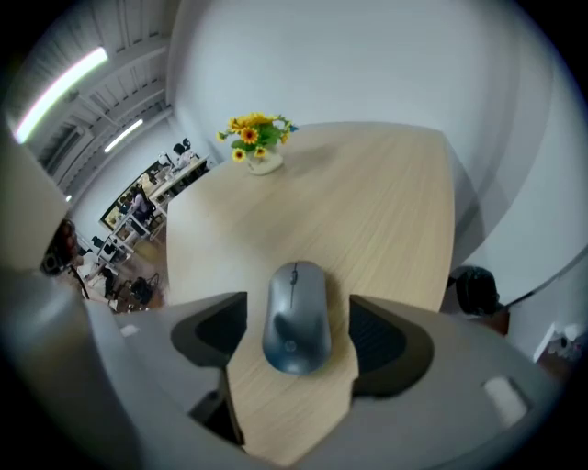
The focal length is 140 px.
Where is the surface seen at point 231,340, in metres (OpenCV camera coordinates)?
(-0.037, 0.065, 0.065)

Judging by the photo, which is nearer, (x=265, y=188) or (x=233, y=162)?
(x=265, y=188)

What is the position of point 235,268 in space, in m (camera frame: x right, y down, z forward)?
(-0.088, 0.056, 0.195)

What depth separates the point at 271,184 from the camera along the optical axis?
335 millimetres

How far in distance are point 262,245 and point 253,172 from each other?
291 mm

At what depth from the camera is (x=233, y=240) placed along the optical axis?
0.239 meters

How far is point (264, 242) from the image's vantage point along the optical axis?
0.212 meters

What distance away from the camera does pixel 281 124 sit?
3.247ft

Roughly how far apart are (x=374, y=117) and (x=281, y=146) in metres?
0.525

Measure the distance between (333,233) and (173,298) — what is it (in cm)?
29.4

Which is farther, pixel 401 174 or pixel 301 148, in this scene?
pixel 301 148

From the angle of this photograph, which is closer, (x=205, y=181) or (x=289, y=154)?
(x=289, y=154)

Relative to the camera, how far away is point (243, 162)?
0.566 meters

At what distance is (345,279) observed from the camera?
141 mm

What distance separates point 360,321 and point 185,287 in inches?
10.52

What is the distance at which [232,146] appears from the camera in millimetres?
316

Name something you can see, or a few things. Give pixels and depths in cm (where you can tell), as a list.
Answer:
- tabletop (385, 202): 19.5 cm
- computer mouse (297, 313)

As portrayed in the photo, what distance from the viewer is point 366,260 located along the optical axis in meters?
0.148
